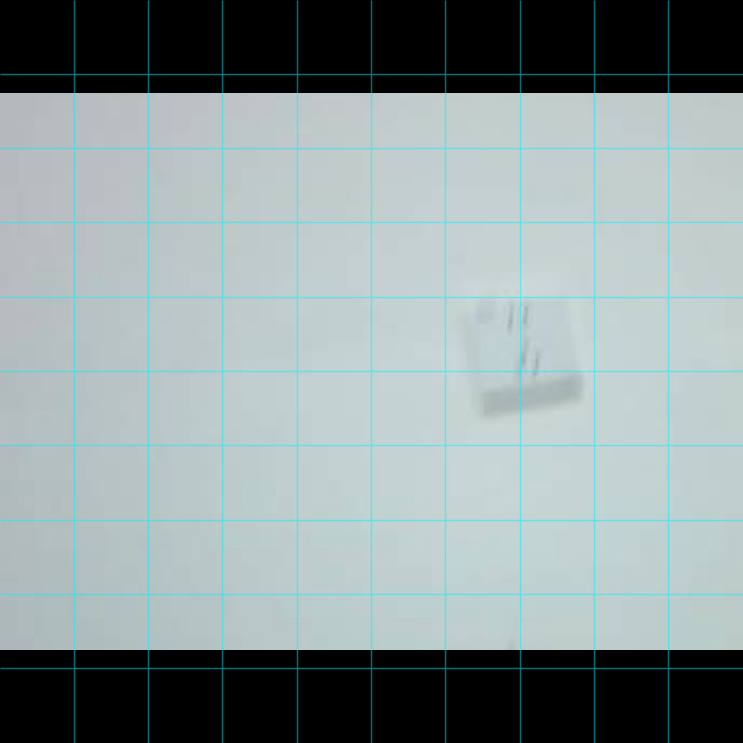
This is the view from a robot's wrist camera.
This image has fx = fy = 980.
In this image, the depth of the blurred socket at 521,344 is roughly 0.823 m.
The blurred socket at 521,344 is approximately 0.091 m in width.
